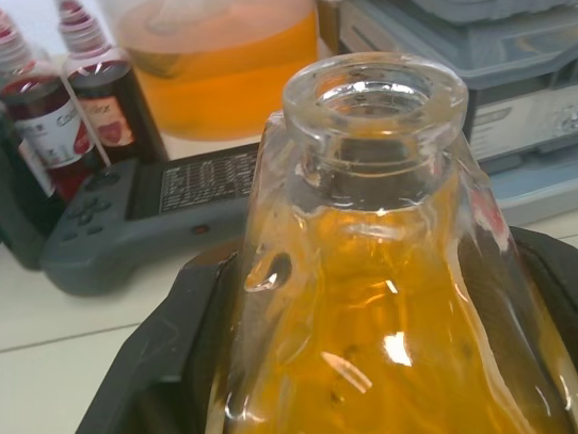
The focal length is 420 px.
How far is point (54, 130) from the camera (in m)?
0.238
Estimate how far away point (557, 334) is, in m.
0.066
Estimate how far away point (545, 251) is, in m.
0.075
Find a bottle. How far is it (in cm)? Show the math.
Position in the image: (97, 68)
Edges: (70, 82), (124, 52)
Size in pixels = sqrt((124 - 70)**2 + (82 - 52)**2) = 62 px
Real size ~ 3.6 cm
Depth = focal length * real size / size in pixels = 420 * 3.6 / 62 = 24.4 cm
